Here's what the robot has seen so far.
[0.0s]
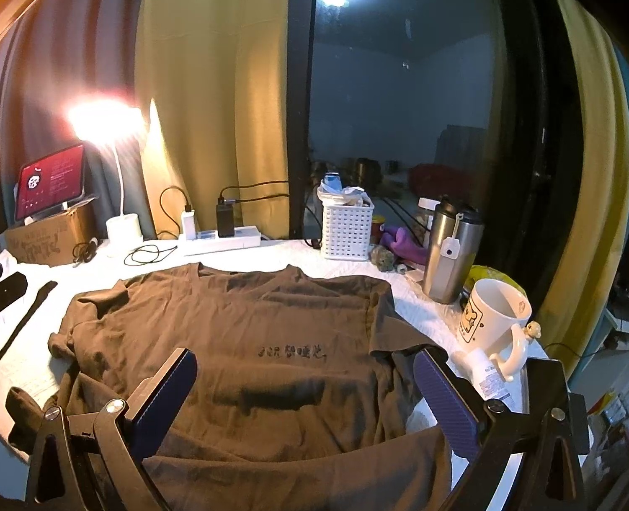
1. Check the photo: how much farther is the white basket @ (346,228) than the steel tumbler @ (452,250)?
0.157 meters
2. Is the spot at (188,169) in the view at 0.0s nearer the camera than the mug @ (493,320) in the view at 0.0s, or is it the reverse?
the mug @ (493,320) in the view at 0.0s
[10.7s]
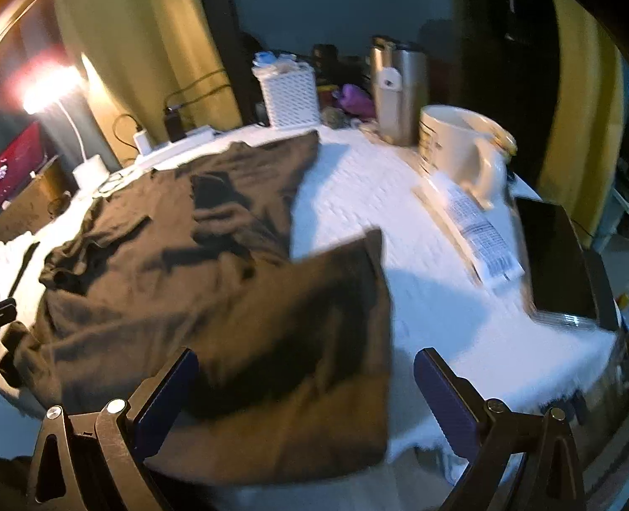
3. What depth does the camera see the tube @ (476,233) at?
0.180 meters
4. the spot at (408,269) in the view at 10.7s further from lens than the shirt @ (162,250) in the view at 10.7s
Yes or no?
no
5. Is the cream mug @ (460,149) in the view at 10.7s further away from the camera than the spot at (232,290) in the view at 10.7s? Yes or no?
yes
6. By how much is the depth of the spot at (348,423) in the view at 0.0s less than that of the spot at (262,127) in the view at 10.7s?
0.282 meters
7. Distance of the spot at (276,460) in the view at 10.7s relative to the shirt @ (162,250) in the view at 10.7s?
0.213 meters
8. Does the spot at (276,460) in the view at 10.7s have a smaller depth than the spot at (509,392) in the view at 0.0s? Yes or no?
yes
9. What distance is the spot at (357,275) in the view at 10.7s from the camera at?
0.153 meters
